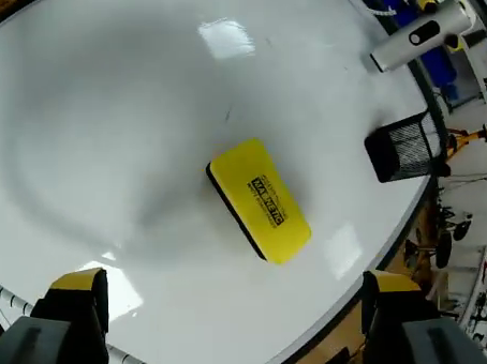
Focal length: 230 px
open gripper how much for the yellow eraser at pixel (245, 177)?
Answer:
5.3cm
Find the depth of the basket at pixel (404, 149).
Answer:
23.1cm
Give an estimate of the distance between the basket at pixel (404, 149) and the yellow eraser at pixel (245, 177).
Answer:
21.8cm
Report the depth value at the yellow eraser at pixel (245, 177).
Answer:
19.0cm
